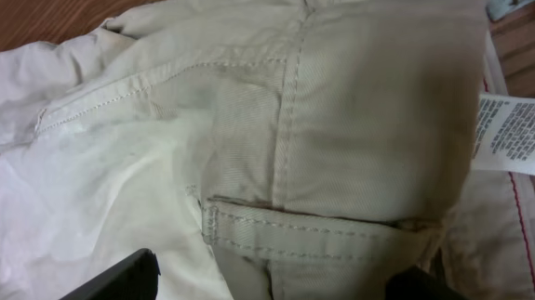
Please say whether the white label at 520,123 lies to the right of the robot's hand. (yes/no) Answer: Yes
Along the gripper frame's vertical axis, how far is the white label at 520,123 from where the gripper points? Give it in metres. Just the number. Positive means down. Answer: -0.032
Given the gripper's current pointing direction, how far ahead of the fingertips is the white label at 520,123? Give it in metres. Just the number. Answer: 0.047
